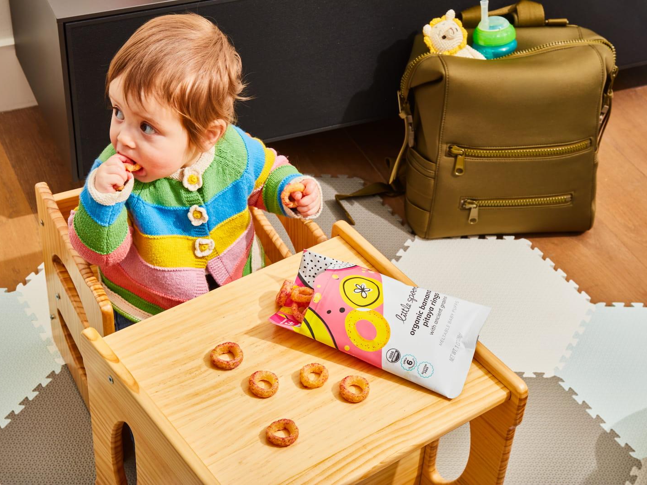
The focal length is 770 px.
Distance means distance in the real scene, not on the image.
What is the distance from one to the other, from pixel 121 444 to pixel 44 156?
1.05 meters

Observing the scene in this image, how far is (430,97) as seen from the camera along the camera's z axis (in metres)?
1.60

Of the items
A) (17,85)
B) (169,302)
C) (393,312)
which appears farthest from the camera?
(17,85)

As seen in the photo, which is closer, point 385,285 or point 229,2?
point 385,285

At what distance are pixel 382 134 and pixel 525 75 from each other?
545 mm

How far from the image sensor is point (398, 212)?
6.02ft

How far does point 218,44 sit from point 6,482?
2.58 feet

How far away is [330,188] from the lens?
1.89 meters

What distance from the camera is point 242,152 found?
114 centimetres

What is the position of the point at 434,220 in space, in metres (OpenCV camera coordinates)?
(0.25, -0.05, 1.72)

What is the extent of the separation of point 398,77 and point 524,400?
40.0 inches

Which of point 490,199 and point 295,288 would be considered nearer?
point 295,288

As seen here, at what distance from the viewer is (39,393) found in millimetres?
1383

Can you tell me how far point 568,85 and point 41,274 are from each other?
116 cm

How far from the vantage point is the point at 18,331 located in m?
1.49

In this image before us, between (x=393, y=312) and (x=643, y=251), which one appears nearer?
(x=393, y=312)

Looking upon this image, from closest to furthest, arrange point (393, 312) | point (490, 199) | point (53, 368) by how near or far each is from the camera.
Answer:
point (393, 312), point (53, 368), point (490, 199)

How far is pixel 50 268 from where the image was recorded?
1.33m

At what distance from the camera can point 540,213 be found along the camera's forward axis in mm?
1736

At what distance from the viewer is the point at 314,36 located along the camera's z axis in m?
1.60

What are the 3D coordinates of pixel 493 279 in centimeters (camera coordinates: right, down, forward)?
(37, 8, 167)

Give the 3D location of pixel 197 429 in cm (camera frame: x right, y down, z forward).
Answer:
(-14, 21, 85)

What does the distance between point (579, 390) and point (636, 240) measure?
1.65 ft
